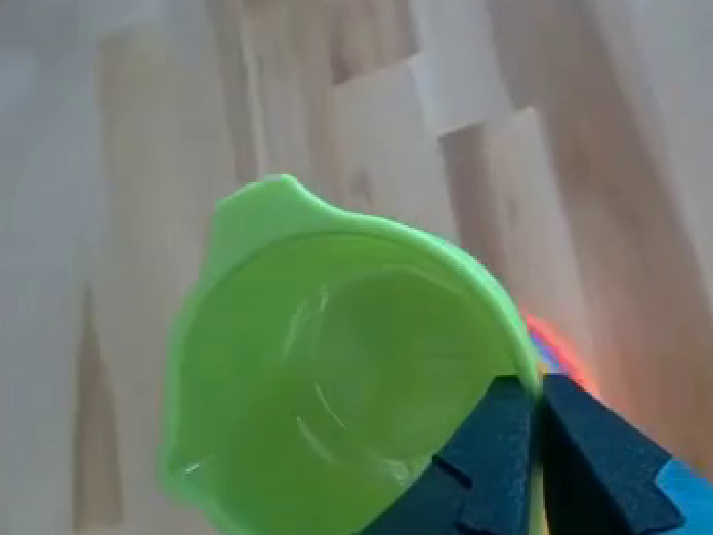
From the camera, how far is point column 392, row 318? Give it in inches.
5.1in
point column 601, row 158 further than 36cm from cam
no
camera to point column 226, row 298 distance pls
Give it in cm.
13.0cm
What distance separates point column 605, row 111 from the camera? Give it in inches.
9.7in
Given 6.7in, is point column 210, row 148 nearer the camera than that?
no
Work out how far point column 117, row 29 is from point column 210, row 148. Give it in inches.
3.9in
